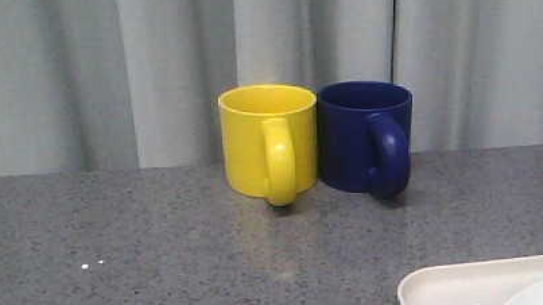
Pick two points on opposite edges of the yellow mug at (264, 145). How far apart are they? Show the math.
Actual span ~ 8.4 cm
Edge pixels: (222, 145), (315, 145)
Span in pixels = 315 - 222 = 93 px
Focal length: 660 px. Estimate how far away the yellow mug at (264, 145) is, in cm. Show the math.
Depth = focal length * actual span / span in pixels = 660 * 8.4 / 93 = 59.6 cm
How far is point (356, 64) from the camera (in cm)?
64.4
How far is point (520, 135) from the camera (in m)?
0.71
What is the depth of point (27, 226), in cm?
55.5
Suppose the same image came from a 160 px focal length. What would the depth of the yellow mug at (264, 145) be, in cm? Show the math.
Depth = focal length * actual span / span in pixels = 160 * 8.4 / 93 = 14.5 cm
